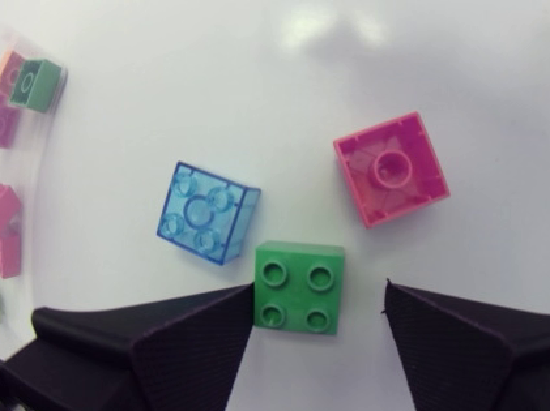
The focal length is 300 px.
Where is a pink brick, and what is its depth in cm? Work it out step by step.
Pixel: (389, 163)
Opposite edges: (374, 125), (407, 212)
Apparent size = √((407 - 374)² + (212 - 125)²) = 93 px
True size ≈ 3.1 cm
Distance = focal length × true size / apparent size = 300 × 3.1 / 93 = 10.0 cm
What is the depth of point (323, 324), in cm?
10.1
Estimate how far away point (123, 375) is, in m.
0.037
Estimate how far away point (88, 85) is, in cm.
12.2
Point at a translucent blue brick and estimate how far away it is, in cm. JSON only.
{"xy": [209, 202], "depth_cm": 10.3}
